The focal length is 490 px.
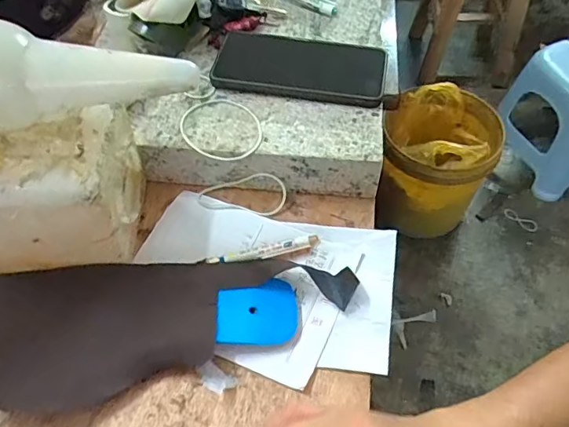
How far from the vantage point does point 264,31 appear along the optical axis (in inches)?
20.43

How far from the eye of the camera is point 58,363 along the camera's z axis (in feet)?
1.179

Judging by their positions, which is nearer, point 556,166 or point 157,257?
point 157,257

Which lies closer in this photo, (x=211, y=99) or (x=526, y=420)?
(x=526, y=420)

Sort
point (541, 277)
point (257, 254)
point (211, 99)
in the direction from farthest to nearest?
point (541, 277)
point (211, 99)
point (257, 254)

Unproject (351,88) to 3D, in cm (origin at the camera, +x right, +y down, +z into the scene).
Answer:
(6.4, -12.0, 47.1)

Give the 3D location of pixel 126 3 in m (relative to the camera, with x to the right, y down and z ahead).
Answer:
(-0.154, -0.205, 0.483)

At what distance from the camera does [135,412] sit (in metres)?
0.350

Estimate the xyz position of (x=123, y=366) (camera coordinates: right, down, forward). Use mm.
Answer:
(-118, 113, 363)

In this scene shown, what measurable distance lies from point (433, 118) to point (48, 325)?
3.440 feet

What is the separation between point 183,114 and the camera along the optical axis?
1.482 feet

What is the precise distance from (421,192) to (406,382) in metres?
0.423

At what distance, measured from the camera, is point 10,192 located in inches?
12.71

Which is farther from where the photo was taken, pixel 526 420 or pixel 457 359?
pixel 457 359

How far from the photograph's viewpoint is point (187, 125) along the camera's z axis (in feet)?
1.452

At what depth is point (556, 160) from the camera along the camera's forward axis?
1.285m

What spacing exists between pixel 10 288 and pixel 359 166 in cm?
28.9

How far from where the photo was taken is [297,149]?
1.392 ft

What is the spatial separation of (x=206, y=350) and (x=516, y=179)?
1189 mm

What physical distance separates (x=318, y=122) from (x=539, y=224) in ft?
3.486

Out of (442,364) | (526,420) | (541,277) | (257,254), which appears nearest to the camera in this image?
(526,420)

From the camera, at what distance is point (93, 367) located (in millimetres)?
361

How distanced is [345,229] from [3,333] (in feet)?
0.903
